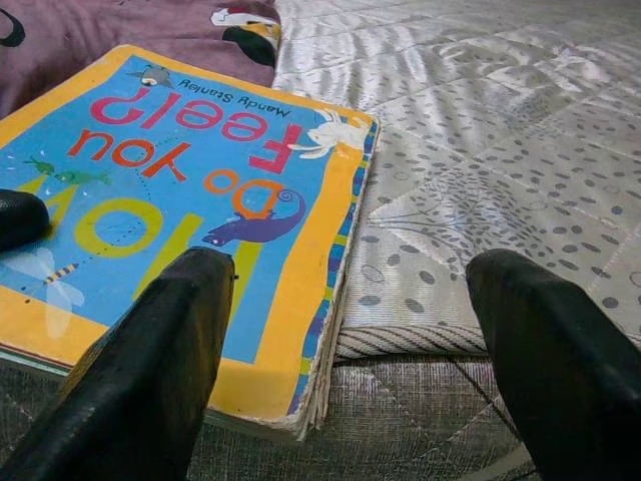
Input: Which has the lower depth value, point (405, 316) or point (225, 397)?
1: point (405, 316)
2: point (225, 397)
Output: 2
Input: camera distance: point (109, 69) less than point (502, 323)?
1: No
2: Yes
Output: 1
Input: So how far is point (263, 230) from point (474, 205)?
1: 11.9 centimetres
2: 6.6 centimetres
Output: 1
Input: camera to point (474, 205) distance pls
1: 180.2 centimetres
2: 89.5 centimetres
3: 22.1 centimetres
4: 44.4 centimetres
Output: 3
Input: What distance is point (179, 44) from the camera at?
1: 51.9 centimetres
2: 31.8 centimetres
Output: 2
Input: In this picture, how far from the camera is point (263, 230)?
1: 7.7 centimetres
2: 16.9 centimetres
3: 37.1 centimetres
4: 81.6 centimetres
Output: 2
